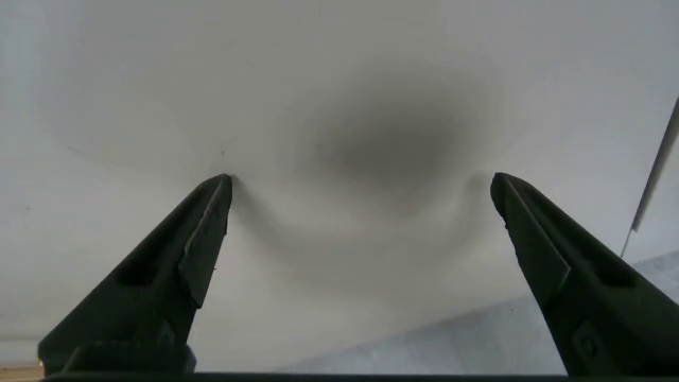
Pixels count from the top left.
Question: Please tell me the depth of pixel [502, 188] as seen from the camera. No need to be exact.
Answer: 0.12 m

Question: How far from pixel [166, 185] is pixel [502, 188]? No need to be exact.
Answer: 0.12 m

Question: Tell me the distance from the viewpoint to pixel [166, 185]. No need to be exact.
Answer: 0.13 m

